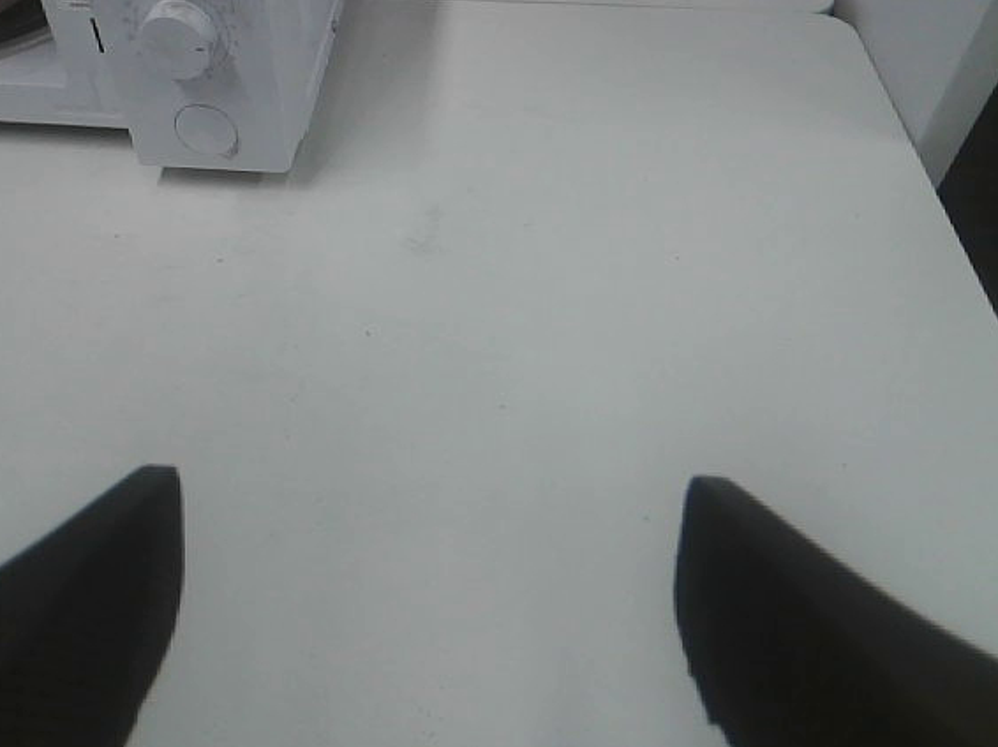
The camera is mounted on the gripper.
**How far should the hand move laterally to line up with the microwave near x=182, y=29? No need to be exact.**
left by 12 cm

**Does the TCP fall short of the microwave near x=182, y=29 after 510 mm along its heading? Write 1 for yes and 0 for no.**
0

